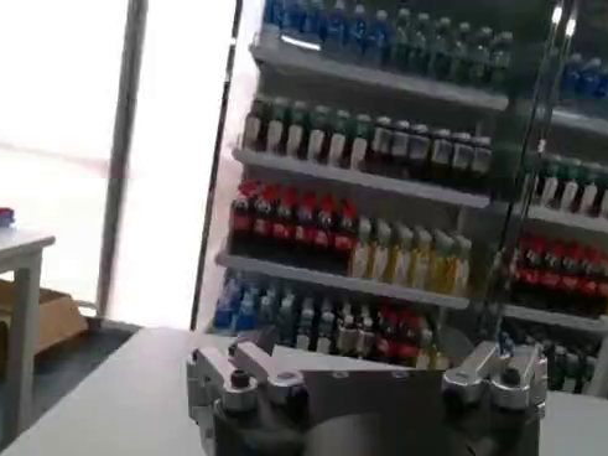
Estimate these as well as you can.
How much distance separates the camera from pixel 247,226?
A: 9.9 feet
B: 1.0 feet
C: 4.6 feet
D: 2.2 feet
C
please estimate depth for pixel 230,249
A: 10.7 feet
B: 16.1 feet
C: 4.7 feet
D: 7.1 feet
C
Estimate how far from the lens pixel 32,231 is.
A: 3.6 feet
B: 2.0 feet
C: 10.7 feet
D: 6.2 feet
A
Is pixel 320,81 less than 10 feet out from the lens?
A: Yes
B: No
A
